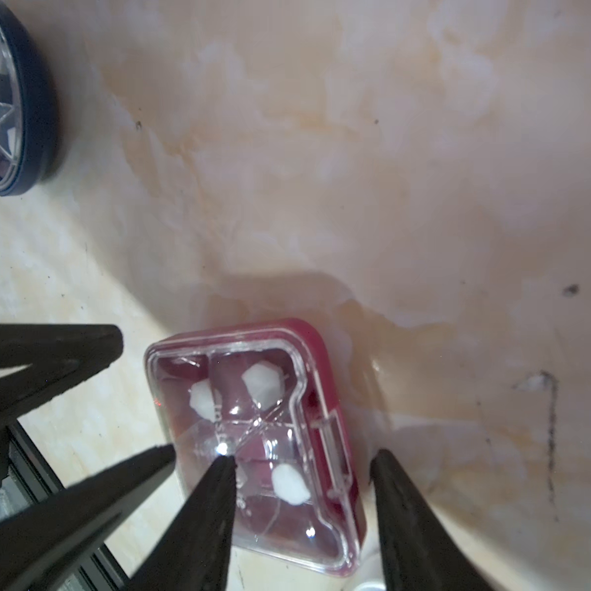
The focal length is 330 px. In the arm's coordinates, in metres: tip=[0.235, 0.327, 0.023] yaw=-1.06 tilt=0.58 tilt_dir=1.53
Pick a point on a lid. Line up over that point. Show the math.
Lid: pixel (242, 386)
Where the gripper would land: (308, 477)
Offset right in the image: about -0.024 m
Offset up in the image: about 0.020 m
Image right, in the arm's axes = (cos(yaw), sin(yaw)) = (cos(-1.06), sin(-1.06)) = (0.489, -0.872)
Image up, in the arm's axes = (-sin(yaw), cos(yaw)) = (0.872, 0.489)
Move = offset right * image right + offset up * image up = -0.024 * (0.489, -0.872) + 0.020 * (0.872, 0.489) = (0.006, 0.031) m
Goal = tip + move = (0.235, 0.327) + (0.006, 0.031) = (0.241, 0.358) m
Length of the move = sqrt(0.006^2 + 0.031^2) = 0.032 m
Lined up already (within 0.02 m)? 0.032 >= 0.02, so no
